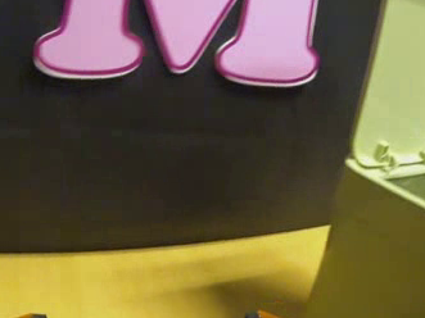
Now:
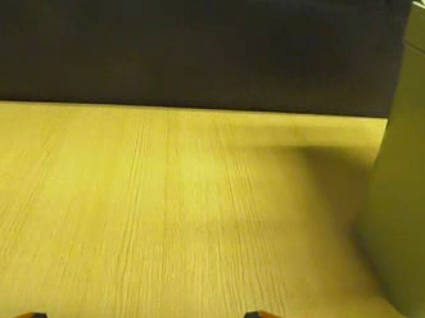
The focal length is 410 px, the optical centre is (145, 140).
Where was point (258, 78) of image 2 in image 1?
[160, 220]
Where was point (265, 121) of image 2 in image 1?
[169, 258]
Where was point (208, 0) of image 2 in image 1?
[101, 145]
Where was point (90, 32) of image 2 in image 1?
out of view
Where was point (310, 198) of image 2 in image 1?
out of view
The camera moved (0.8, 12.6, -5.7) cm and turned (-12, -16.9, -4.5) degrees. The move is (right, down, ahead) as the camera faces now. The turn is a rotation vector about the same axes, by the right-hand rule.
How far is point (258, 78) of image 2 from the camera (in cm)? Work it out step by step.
Same point in image 1: (160, 220)
Lens distortion: too large to triangulate
Estimated depth ≈ 60.6 cm
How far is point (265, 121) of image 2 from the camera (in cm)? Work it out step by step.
Same point in image 1: (169, 258)
Lens distortion: too large to triangulate
Estimated depth ≈ 67.8 cm
